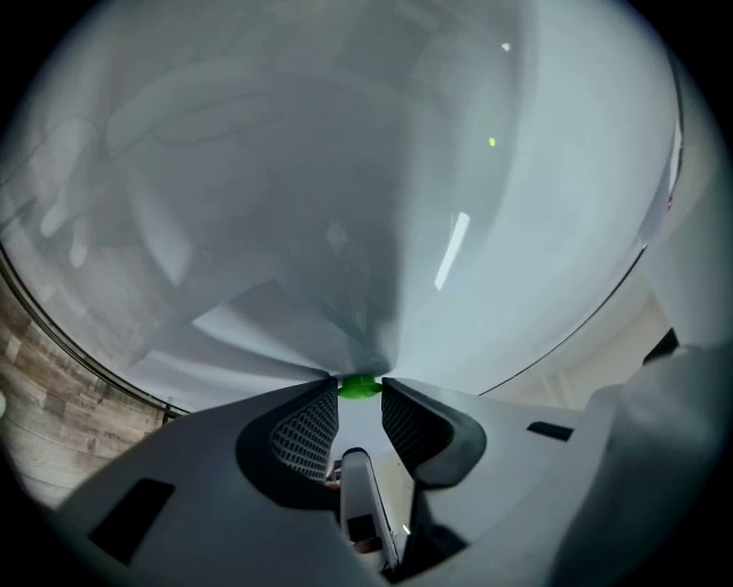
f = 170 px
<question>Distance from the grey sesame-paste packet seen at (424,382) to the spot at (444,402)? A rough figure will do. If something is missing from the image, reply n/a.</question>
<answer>n/a</answer>
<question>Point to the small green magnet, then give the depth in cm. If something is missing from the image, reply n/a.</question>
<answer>(357,389), 11 cm</answer>
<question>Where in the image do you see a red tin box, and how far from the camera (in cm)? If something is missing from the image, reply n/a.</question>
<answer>n/a</answer>
